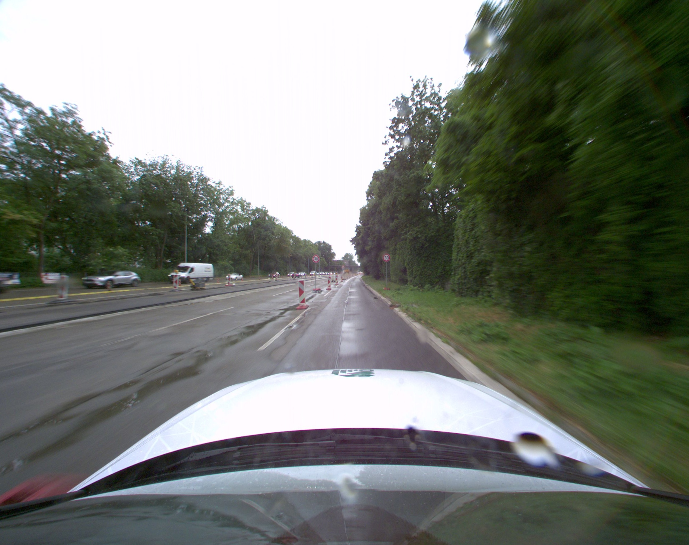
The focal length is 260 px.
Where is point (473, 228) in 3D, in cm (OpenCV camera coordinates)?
(546, -186, 1133)

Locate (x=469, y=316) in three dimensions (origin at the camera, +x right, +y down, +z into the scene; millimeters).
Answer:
(3250, 1217, 6965)

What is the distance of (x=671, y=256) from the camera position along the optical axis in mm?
4216

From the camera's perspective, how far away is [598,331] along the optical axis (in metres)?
5.18

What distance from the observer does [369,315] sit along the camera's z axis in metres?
9.43

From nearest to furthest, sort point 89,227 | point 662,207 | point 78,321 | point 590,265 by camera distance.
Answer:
point 662,207 < point 590,265 < point 78,321 < point 89,227

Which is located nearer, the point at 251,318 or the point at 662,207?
the point at 662,207

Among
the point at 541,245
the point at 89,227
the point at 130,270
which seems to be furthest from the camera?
the point at 130,270

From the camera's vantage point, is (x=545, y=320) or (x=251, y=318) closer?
(x=545, y=320)

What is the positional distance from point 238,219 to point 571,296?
49.8 meters

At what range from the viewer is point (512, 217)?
8308 mm

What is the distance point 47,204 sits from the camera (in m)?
24.1

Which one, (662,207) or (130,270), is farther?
(130,270)

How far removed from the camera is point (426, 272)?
1965cm

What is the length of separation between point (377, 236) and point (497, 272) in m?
31.3

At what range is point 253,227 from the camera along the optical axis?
190ft

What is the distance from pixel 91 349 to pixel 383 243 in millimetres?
34209

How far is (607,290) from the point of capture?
17.0 ft

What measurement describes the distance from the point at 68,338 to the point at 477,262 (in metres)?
13.0

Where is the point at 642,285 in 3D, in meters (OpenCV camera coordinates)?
(5.59, 0.28, 4.91)

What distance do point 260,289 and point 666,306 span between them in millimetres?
24223

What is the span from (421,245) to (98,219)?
30.4 metres

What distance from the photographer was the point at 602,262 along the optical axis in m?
5.49
